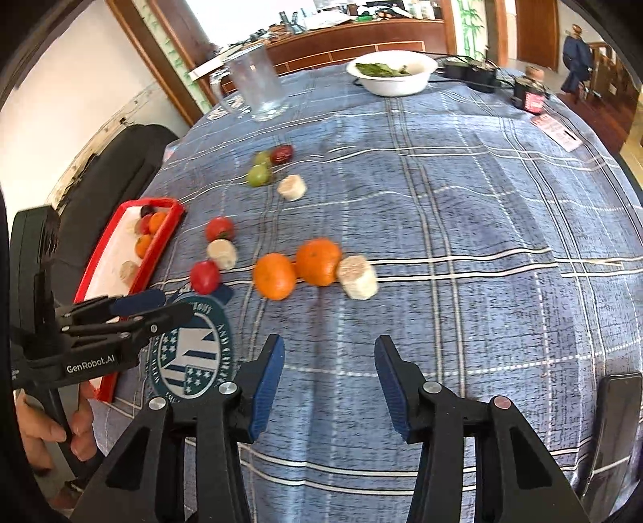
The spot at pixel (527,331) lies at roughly 5 in from the camera.
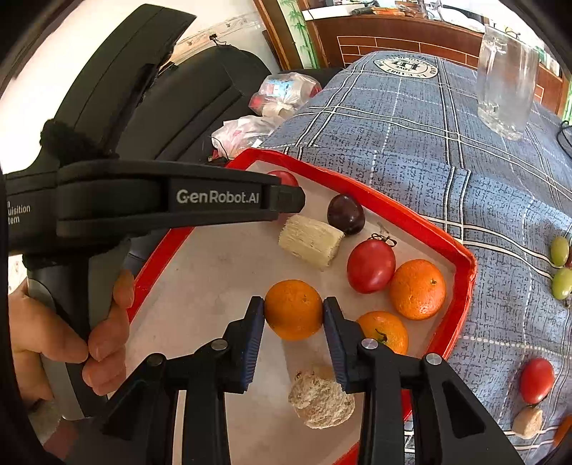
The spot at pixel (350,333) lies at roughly 3 in from the camera.
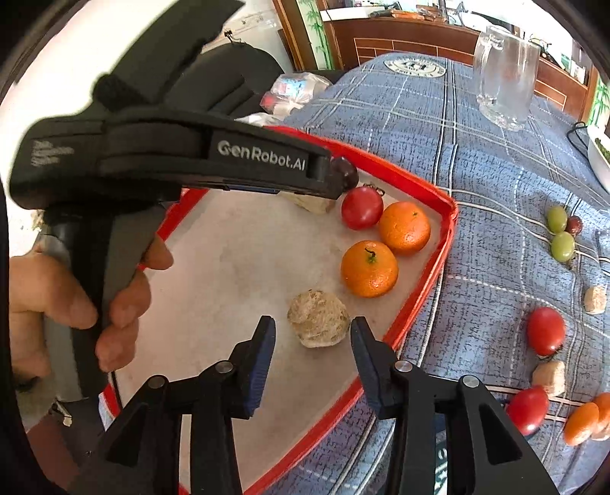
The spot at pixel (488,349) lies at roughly 4 in from the camera.
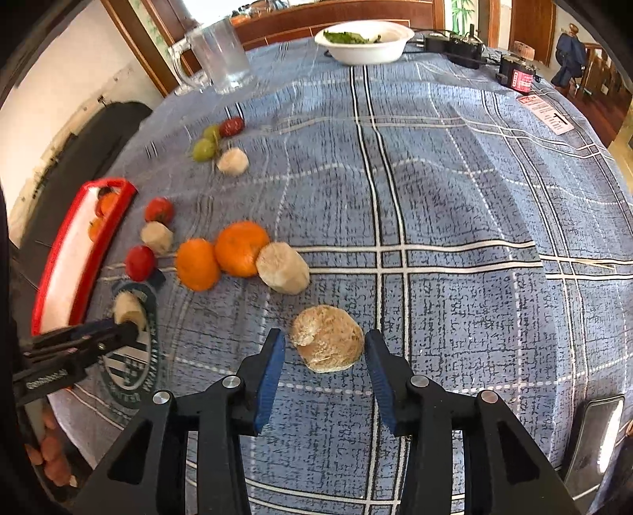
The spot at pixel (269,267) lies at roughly 5 in from the camera.
